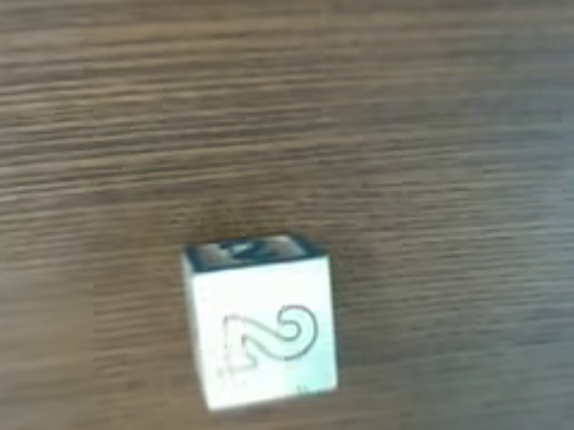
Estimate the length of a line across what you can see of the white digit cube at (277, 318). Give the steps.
True size ≈ 3.0 cm
Edge pixels: (192, 329), (332, 311)
Size in the image = √((332 − 192)² + (329 − 311)²) = 141 px
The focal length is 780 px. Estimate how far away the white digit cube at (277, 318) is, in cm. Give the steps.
Distance = focal length × true size / size in the image = 780 × 3.0 / 141 = 16.6 cm
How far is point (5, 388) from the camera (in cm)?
18.9
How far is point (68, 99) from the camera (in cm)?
17.9
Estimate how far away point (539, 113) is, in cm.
19.7
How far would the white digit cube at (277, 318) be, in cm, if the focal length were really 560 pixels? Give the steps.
Distance = focal length × true size / size in the image = 560 × 3.0 / 141 = 11.9 cm
